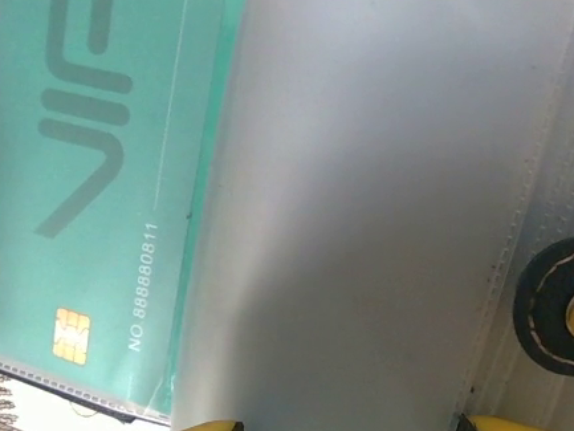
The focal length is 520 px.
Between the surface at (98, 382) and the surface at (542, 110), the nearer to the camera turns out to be the surface at (542, 110).
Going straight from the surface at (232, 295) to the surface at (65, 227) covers 1.6 in.
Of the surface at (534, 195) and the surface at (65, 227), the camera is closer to the surface at (534, 195).
